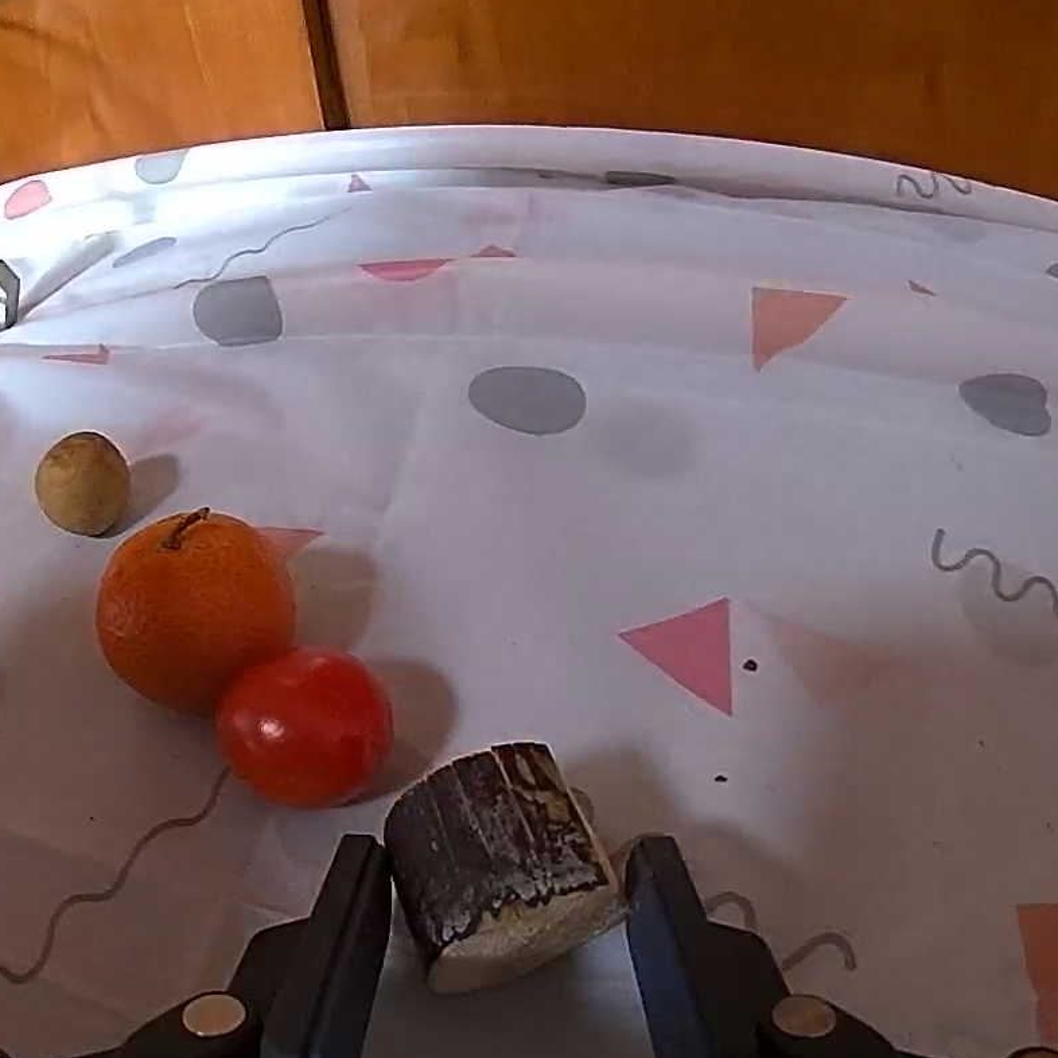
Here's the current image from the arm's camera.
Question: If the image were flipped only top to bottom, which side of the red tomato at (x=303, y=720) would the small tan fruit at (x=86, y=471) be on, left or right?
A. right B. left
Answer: B

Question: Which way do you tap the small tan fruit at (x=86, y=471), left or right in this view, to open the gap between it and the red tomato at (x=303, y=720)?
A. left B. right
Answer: A

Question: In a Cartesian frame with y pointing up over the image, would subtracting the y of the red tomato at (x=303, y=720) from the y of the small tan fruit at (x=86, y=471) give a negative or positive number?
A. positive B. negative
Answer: A

